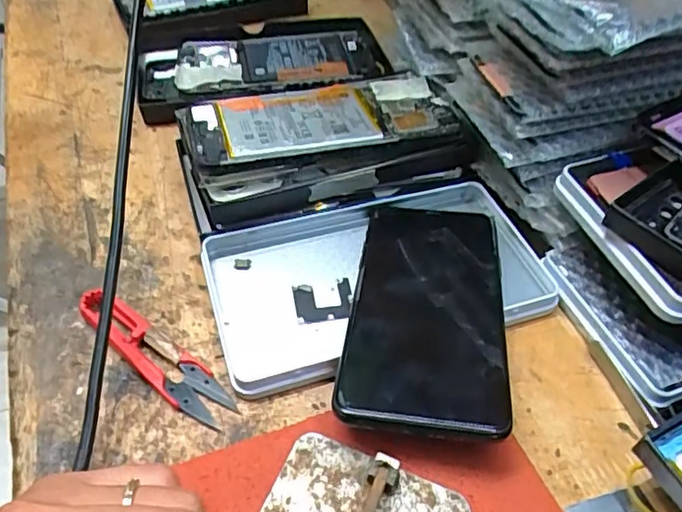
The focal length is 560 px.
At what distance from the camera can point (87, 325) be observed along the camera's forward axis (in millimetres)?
296

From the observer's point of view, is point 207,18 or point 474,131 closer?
point 474,131

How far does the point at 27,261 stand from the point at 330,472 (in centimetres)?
21.2

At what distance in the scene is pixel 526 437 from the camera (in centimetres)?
26.3

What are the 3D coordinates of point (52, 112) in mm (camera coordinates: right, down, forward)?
(-214, -106, 418)

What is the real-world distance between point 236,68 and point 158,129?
0.076m

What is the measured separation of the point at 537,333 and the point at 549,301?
1.9 cm

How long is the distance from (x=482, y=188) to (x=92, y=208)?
9.75 inches

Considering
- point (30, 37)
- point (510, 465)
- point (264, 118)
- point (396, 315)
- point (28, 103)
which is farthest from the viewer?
point (30, 37)

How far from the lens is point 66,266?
0.323 m

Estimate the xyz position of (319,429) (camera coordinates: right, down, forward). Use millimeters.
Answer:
(-10, 80, 259)

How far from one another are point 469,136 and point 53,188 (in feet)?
0.874

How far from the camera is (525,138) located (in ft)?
0.989

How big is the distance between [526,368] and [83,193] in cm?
28.8

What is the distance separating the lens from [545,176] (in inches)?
12.33

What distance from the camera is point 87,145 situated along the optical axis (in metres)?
0.393

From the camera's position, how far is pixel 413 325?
0.272 m

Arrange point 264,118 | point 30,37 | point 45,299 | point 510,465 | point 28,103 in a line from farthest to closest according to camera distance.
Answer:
point 30,37 → point 28,103 → point 264,118 → point 45,299 → point 510,465

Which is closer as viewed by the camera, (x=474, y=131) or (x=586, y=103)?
(x=586, y=103)

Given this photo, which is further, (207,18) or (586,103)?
(207,18)

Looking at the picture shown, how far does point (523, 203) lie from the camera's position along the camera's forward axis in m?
0.320

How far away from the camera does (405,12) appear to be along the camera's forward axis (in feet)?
1.297

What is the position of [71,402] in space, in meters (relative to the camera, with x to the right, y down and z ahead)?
(-0.128, 0.070, 0.269)
